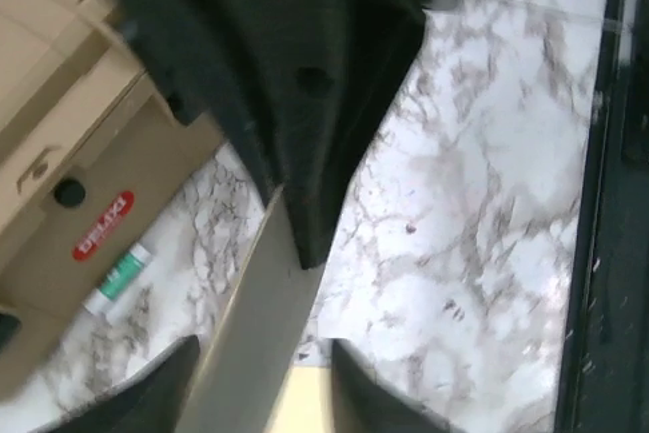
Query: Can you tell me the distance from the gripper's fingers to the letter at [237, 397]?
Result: 2 centimetres
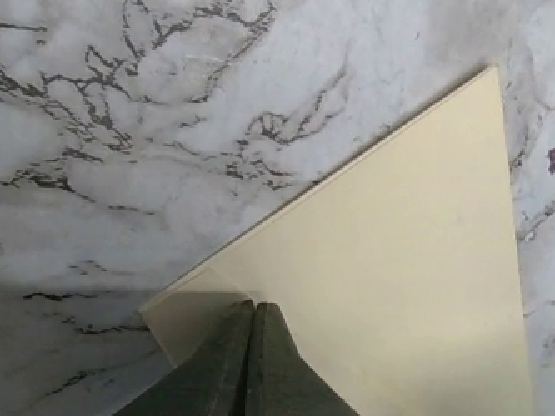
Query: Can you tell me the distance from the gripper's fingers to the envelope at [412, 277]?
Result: 6 centimetres
